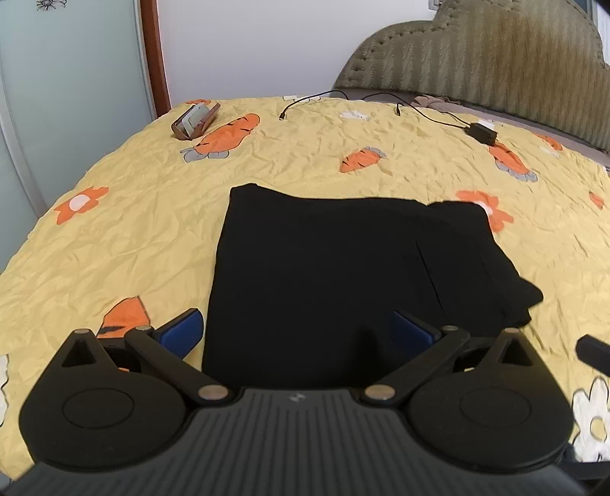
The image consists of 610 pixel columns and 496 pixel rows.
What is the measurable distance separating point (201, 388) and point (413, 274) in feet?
0.690

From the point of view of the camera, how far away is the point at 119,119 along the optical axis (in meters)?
0.828

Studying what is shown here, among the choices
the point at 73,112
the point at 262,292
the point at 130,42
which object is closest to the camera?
the point at 262,292

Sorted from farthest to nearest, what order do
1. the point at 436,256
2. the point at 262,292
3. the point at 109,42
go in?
the point at 109,42, the point at 436,256, the point at 262,292

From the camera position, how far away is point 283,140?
0.469m

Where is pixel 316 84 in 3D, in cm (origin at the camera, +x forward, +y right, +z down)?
(100.0, 6.6, -63.8)

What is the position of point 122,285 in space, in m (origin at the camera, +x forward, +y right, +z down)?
(0.225, -0.165, 0.038)

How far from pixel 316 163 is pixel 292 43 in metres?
0.816

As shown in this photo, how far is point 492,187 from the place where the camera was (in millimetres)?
367

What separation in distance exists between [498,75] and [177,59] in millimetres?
1366

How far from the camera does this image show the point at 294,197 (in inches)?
12.23

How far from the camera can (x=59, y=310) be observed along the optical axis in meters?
0.195

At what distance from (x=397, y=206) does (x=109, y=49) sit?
3.531 feet

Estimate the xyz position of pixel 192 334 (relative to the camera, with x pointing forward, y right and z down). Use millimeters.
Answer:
(118, -49, 41)

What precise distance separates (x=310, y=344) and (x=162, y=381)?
13.3 cm

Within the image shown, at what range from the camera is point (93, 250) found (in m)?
0.259

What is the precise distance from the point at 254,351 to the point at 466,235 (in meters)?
0.227

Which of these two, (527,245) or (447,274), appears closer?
(447,274)

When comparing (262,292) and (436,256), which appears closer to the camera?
(262,292)

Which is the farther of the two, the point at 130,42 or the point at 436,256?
the point at 130,42

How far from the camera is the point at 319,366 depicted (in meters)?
0.167

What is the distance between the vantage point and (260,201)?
0.297m

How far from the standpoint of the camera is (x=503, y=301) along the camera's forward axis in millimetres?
203
